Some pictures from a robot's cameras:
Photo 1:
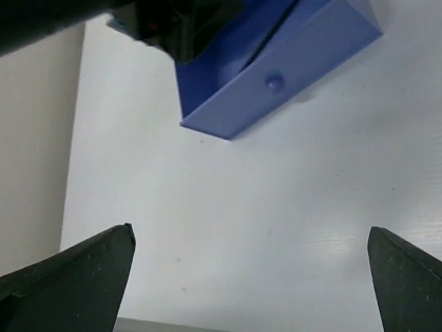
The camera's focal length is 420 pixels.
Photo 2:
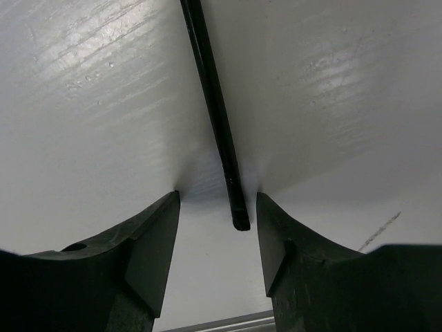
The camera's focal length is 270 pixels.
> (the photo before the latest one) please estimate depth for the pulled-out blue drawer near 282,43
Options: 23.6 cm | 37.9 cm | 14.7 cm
37.9 cm
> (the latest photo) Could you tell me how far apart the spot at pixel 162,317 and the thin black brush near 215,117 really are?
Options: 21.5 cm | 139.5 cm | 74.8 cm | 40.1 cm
21.5 cm
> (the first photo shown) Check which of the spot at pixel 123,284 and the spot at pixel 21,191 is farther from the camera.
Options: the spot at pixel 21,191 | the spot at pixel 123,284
the spot at pixel 21,191
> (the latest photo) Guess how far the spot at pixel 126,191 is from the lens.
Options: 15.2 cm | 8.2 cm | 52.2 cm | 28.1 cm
15.2 cm
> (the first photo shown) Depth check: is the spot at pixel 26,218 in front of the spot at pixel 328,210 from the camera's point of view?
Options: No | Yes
No
